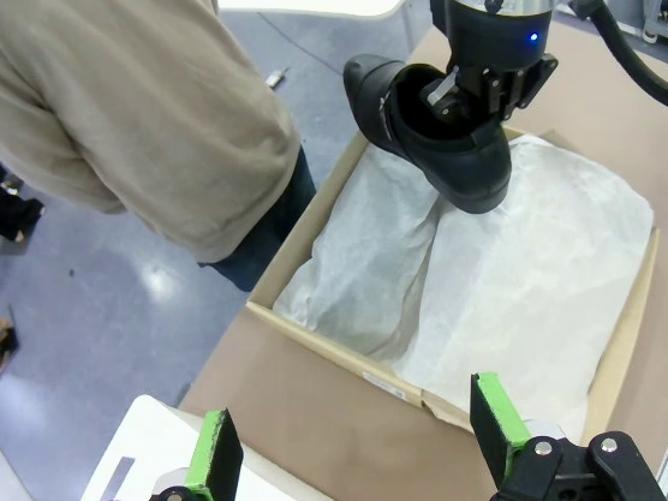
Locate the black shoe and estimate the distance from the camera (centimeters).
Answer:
(451, 148), 35.1 centimeters

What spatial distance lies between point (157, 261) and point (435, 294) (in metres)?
1.715

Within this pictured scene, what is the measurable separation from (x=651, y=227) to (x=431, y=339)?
396 millimetres

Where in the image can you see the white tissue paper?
(534, 267)

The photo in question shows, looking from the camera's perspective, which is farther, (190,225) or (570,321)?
(190,225)

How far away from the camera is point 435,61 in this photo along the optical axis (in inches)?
28.76

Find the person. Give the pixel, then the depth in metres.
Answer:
(114,100), 0.434 metres

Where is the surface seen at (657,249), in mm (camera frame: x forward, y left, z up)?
(496, -456, 5)

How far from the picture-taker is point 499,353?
0.415m

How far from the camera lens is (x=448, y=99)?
0.312 metres

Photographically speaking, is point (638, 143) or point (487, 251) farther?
point (638, 143)

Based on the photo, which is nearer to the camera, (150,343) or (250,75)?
(250,75)

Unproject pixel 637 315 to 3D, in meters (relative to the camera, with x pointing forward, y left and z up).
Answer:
(0.439, -0.371, -0.076)

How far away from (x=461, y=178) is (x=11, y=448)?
2463mm

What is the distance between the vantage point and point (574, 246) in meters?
0.445

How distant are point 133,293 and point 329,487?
1671mm

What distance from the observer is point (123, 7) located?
39.5 cm

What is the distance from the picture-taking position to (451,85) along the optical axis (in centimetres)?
30.7

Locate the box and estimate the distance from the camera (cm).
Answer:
(347, 363), 42.6 cm

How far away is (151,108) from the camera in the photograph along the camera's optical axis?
1.554 feet

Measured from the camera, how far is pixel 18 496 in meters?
1.513
